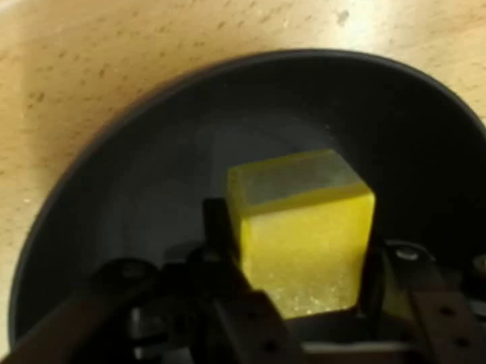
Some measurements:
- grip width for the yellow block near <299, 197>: 0.036 metres
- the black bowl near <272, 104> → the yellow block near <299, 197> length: 0.069 metres
